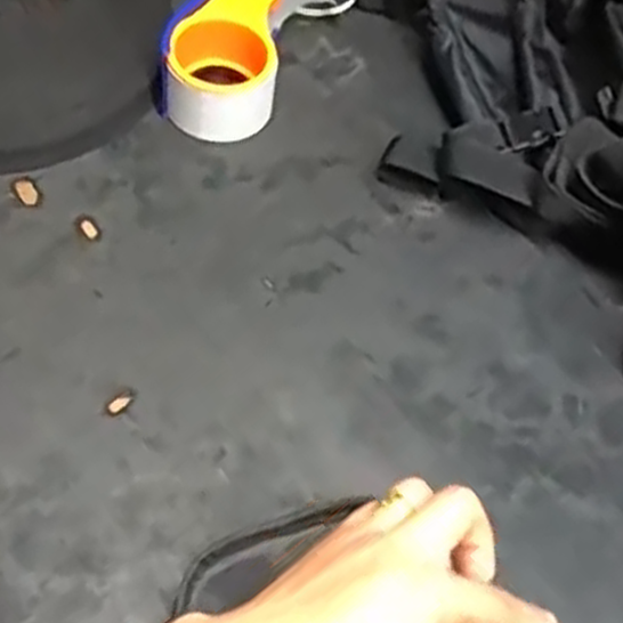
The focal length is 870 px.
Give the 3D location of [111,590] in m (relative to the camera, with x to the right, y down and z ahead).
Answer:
(-0.105, 0.146, 0.441)

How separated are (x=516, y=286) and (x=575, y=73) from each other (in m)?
0.180

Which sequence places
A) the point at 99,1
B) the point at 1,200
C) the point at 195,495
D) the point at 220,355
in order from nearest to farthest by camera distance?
the point at 195,495 → the point at 220,355 → the point at 1,200 → the point at 99,1

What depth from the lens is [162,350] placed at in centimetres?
53.4

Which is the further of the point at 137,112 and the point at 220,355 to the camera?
the point at 137,112

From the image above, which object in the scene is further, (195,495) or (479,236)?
(479,236)

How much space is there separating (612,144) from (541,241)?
0.086m

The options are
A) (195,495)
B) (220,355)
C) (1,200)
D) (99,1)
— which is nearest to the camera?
(195,495)

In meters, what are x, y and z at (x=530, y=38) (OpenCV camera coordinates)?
(0.166, -0.208, 0.696)

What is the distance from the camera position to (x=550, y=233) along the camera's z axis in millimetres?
632

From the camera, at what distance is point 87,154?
63.8 cm

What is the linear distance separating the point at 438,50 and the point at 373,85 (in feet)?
0.185

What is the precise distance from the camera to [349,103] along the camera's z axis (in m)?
0.709

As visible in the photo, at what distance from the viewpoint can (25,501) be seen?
1.511ft

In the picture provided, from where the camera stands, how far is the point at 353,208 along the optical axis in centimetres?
63.5

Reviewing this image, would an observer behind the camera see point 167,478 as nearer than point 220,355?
Yes

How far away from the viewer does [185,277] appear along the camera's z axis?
0.576 metres

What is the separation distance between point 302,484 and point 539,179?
0.281 meters

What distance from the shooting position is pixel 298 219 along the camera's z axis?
62.4 cm

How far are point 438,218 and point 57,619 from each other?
0.378 m

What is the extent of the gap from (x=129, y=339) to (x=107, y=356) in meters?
0.018

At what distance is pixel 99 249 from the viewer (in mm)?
587

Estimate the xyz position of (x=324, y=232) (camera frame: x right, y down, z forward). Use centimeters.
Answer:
(0.9, -5.5, 62.2)
